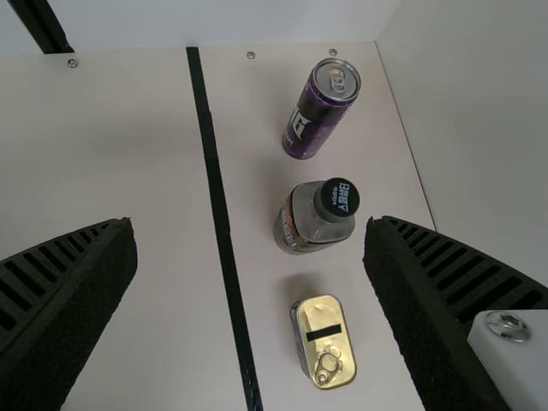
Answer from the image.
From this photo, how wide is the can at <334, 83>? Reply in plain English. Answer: The physical width of the can at <334, 83> comes out to 0.053 m.
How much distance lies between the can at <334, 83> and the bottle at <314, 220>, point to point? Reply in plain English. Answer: Going straight from the can at <334, 83> to the bottle at <314, 220> covers 0.150 m.
